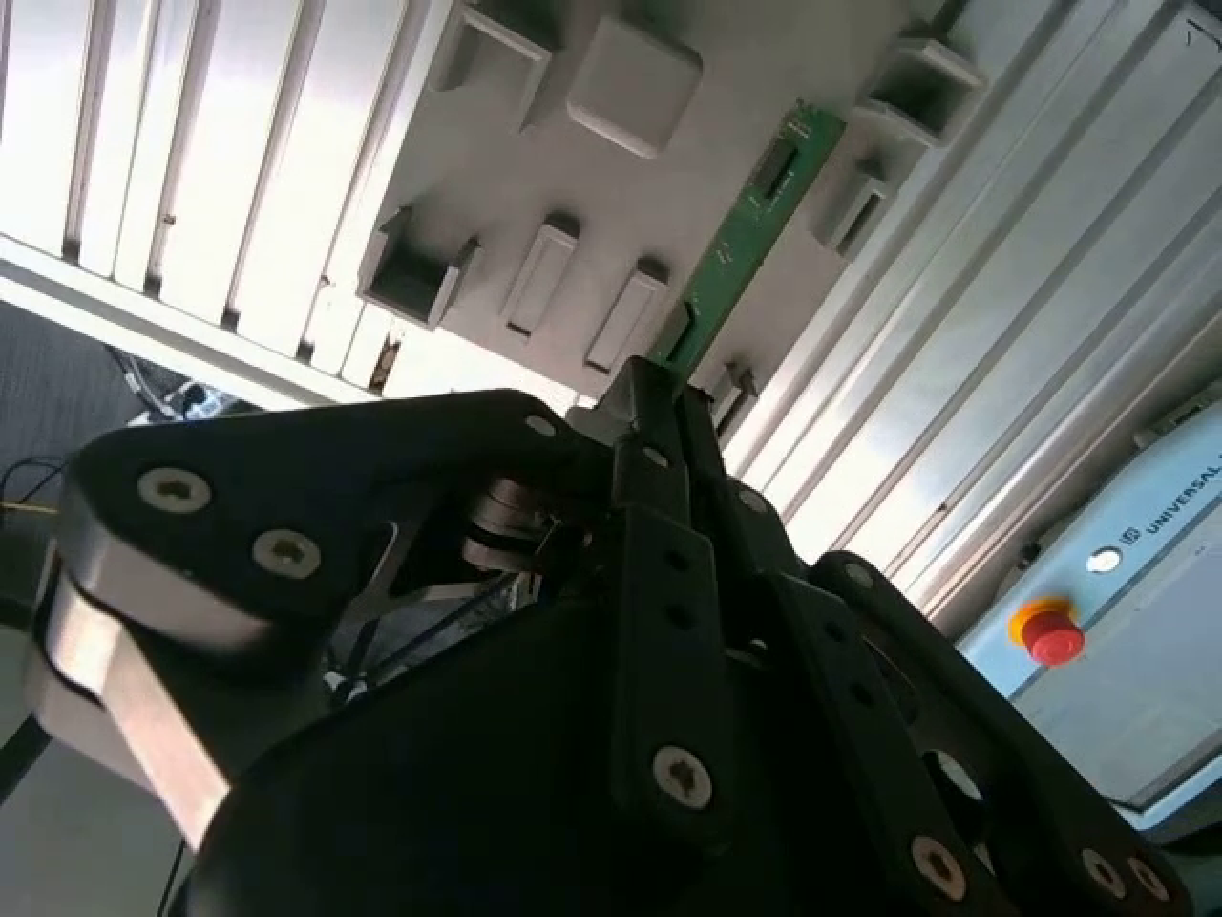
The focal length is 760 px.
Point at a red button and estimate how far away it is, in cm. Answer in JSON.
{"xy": [1054, 640], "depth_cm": 40.3}
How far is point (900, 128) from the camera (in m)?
0.294
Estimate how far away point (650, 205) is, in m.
0.346
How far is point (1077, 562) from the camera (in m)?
0.403
